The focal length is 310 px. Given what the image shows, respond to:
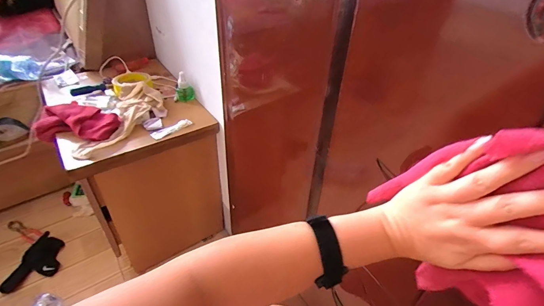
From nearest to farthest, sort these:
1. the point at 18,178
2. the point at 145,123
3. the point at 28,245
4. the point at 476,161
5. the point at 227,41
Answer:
the point at 476,161 → the point at 227,41 → the point at 145,123 → the point at 28,245 → the point at 18,178

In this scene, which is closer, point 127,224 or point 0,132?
point 127,224

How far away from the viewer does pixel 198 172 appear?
0.881 metres

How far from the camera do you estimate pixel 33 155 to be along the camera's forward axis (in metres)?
1.087

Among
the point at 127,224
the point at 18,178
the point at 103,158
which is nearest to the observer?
the point at 103,158

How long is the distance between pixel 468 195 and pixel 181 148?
0.652 m

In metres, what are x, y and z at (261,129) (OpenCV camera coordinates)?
(-0.027, -0.062, 0.833)

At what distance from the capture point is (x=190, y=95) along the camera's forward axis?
88.5 centimetres

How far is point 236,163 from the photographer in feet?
2.785

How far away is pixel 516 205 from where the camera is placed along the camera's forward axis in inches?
9.07

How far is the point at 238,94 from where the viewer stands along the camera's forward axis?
847 mm

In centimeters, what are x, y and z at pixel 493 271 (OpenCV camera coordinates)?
(18.9, 10.1, 26.7)

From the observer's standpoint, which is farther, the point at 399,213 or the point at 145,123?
the point at 145,123

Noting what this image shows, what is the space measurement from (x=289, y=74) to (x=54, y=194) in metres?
1.060

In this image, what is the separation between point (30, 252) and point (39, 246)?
0.029 meters

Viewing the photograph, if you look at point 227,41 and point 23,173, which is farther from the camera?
point 23,173

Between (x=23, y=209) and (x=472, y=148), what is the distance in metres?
1.426

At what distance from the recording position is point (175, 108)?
2.743ft

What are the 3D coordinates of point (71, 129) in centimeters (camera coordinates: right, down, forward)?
(-47.0, -5.5, 73.2)

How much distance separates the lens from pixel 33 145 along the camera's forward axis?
3.465 ft

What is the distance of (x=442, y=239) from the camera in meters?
0.273

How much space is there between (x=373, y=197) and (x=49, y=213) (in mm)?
1243

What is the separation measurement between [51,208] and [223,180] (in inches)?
27.67
